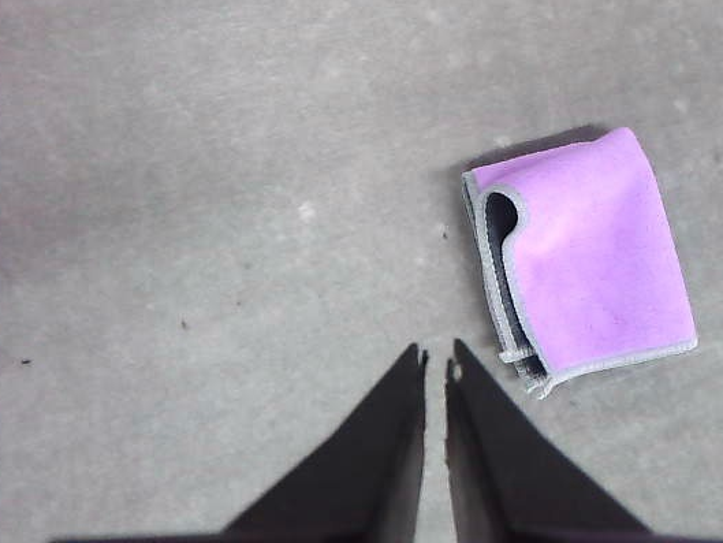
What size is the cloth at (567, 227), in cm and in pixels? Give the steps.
Real size ≈ 13.3 cm
Endpoints: (546, 151), (606, 369)
Size in pixels = sqrt((606 - 546)^2 + (369 - 151)^2) = 226 px
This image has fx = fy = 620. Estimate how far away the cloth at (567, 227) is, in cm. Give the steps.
Distance = focal length * real size / size in pixels = 620 * 13.3 / 226 = 36.5 cm
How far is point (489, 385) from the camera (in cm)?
10.4
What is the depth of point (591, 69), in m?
0.407
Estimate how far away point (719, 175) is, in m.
0.413
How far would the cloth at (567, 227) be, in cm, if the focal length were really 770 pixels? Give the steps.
Distance = focal length * real size / size in pixels = 770 * 13.3 / 226 = 45.3 cm
